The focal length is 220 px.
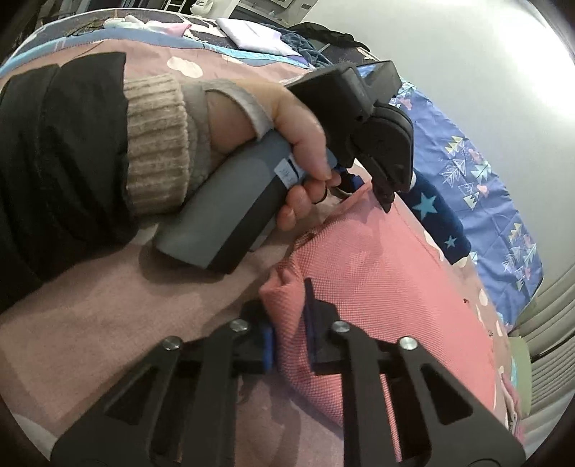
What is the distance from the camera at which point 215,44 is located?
412 mm

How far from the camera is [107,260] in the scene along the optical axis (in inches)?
2.82

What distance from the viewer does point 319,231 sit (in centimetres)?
14.3

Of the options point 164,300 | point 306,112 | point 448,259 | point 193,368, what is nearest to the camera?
point 193,368

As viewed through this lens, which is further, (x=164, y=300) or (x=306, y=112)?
(x=306, y=112)

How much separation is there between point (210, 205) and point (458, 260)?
483mm

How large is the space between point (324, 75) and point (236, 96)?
0.140 feet

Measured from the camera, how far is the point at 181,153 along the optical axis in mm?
78

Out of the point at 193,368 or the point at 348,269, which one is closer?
the point at 193,368

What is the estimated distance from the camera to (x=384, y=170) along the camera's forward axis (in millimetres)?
154

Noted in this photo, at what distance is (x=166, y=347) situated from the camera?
0.061 m

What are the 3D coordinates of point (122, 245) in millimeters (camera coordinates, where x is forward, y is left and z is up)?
(79, 75, -8)

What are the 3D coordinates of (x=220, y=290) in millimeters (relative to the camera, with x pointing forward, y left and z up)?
(95, 31, -29)

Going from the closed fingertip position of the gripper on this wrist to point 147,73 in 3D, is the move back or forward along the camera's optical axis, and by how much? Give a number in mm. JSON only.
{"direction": "forward", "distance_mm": 60}

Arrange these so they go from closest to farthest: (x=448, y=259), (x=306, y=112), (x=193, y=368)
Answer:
(x=193, y=368), (x=306, y=112), (x=448, y=259)

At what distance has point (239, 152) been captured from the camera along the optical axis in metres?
0.095

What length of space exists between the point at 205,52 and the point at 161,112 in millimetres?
440

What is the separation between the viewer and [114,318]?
0.061m

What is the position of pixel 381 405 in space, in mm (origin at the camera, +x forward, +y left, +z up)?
(39, -24, -45)

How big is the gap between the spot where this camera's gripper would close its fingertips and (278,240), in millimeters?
30

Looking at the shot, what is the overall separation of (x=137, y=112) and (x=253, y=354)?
10.2cm

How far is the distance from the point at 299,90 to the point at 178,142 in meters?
0.065

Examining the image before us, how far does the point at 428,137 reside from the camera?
84.8 cm

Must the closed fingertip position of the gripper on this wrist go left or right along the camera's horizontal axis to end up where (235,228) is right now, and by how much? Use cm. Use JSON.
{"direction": "left", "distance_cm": 2.3}

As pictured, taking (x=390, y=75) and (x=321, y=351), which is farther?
(x=390, y=75)

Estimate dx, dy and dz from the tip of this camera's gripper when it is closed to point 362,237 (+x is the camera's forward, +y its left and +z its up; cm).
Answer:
(3.3, -5.7, 2.8)

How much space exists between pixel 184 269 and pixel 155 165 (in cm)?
4.8
